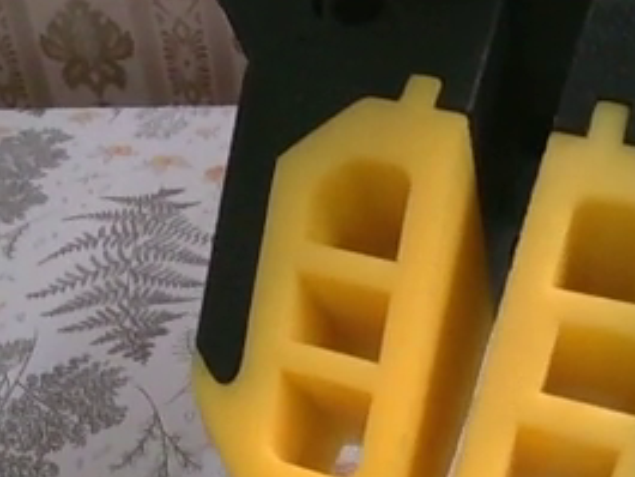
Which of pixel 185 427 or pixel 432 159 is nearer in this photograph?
pixel 432 159

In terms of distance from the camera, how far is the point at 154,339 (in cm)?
44.5

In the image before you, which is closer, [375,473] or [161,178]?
[375,473]

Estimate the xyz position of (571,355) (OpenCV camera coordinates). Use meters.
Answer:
(0.027, 0.012, 0.097)

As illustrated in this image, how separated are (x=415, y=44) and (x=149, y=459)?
1.004 feet

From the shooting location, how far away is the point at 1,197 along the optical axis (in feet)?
1.882

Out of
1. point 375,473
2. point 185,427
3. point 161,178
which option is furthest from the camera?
point 161,178

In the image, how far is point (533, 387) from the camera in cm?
9.3

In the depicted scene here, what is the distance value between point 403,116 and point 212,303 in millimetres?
30

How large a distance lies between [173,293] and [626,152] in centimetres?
39.7

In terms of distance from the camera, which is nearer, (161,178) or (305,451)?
(305,451)

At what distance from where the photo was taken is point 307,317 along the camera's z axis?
10.6 centimetres

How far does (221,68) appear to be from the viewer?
2.303 feet

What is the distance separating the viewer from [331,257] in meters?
0.103

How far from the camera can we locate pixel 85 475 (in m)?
0.375

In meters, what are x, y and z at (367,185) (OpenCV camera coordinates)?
(0.006, -0.006, 0.106)

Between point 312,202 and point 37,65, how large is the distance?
2.166ft

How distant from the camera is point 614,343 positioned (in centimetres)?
9.3

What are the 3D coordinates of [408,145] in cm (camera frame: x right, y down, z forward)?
(1.0, -1.0, 10.2)

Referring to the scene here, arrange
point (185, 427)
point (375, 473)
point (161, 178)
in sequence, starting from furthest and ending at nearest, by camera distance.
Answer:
point (161, 178) → point (185, 427) → point (375, 473)

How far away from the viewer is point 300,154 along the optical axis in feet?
0.347

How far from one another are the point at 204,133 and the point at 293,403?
53.1cm

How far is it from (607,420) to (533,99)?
46mm
